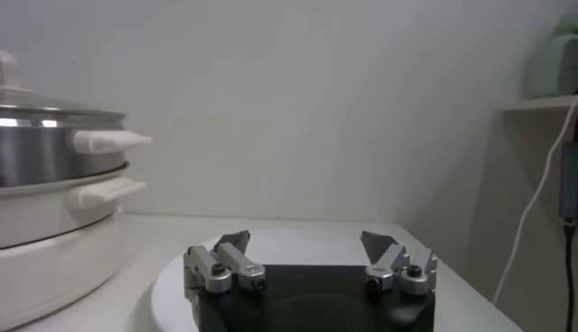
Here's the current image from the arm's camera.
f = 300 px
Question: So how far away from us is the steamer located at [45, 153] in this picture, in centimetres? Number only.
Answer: 29.7

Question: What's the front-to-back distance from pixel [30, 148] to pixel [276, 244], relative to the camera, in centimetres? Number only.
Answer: 24.6

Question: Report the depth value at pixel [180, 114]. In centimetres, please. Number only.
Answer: 63.4

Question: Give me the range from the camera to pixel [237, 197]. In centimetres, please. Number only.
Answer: 67.0

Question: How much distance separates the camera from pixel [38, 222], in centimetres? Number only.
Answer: 29.8

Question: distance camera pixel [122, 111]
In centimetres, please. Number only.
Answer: 62.8

